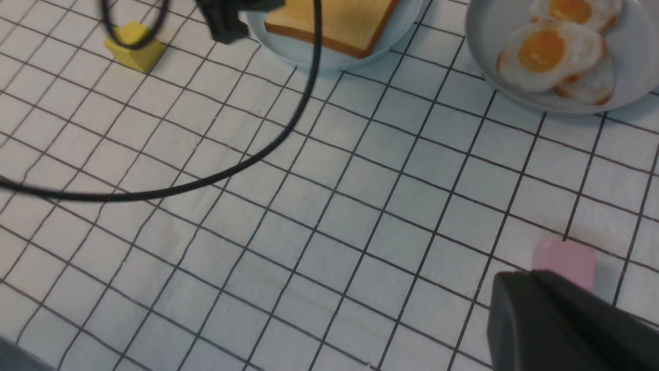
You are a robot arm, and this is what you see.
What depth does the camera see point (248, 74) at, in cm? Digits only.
49
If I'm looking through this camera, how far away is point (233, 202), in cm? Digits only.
43
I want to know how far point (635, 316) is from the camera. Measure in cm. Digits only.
35
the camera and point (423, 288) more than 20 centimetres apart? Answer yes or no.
Yes
